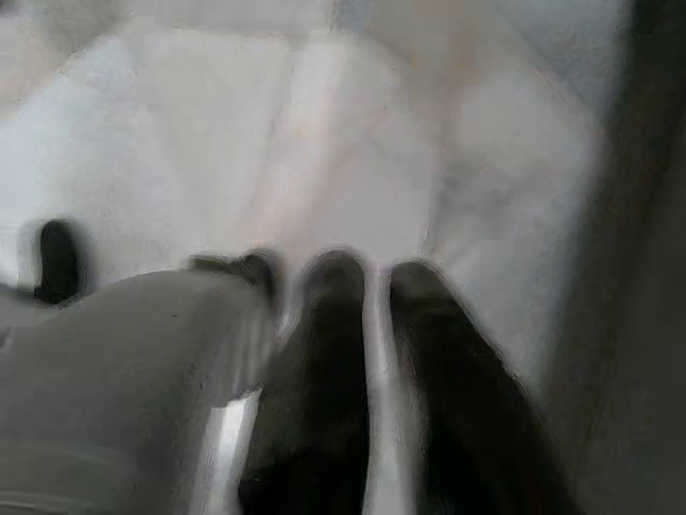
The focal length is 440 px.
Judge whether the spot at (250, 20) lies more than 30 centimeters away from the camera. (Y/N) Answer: Y
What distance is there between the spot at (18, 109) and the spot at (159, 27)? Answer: 22.3 centimeters
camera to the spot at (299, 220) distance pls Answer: 61.3 centimeters
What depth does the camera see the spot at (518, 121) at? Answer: 62.1 centimeters
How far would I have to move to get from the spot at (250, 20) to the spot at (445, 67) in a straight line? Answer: 28.0 centimeters
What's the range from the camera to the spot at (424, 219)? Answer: 62.2 centimeters
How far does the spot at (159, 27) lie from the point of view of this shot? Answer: 59.2 centimeters
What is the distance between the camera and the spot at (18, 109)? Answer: 59.3 centimeters
